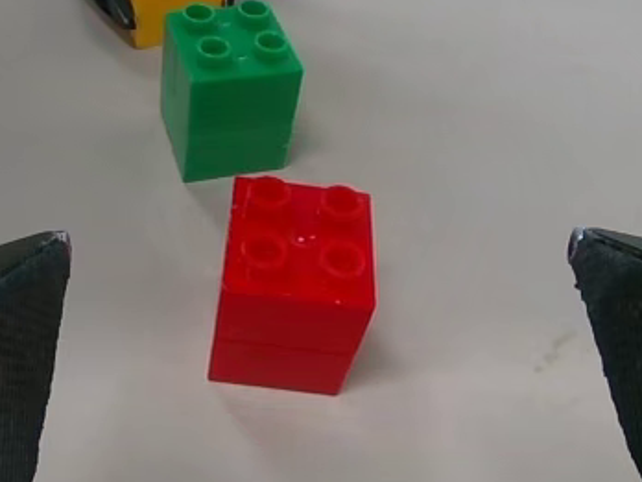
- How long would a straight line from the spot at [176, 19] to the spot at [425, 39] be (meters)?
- I'd say 0.108 m.
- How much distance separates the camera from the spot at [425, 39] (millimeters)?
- 264 mm.
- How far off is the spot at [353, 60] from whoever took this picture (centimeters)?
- It's 24.8 cm away.
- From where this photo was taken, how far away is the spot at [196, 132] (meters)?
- Estimated at 0.189 m.
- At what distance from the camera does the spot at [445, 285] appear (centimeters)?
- Somewhere near 19.6 cm.
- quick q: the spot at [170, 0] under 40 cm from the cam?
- yep
